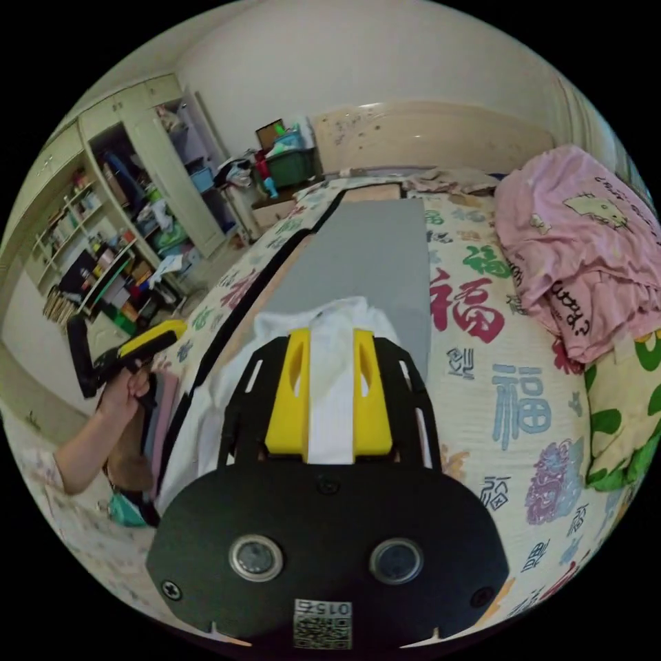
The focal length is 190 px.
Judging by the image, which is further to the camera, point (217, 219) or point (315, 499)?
point (217, 219)

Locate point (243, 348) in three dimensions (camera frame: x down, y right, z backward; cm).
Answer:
(3.1, -23.4, -48.0)

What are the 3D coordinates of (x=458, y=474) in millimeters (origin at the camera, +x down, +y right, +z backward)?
(219, 201, -223)

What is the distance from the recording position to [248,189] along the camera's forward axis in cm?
155.2

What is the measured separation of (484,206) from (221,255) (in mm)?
2759

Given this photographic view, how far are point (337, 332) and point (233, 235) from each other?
2.721 meters

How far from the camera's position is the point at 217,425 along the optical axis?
1.220ft

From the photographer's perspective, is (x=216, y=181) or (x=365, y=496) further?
(x=216, y=181)

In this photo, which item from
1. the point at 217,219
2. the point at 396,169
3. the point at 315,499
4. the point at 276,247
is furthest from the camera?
the point at 217,219

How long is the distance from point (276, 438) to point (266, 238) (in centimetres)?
110.7

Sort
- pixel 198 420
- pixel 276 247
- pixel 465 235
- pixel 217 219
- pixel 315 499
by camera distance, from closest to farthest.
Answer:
1. pixel 315 499
2. pixel 198 420
3. pixel 465 235
4. pixel 276 247
5. pixel 217 219

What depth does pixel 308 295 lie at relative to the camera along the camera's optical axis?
54.7 centimetres

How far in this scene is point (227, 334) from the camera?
547 mm

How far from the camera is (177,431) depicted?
1.322 feet

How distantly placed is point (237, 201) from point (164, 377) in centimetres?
198.1

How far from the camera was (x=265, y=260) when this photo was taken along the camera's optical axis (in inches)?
30.32

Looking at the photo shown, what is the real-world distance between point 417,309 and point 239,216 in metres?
2.244

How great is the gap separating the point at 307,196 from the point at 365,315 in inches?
50.06

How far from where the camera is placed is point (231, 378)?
0.432 metres

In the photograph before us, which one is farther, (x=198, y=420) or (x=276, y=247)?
(x=276, y=247)

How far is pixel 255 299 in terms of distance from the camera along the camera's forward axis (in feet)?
2.018

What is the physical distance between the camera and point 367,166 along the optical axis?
4.203 feet

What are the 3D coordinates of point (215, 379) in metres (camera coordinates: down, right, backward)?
(0.113, -0.310, -0.454)
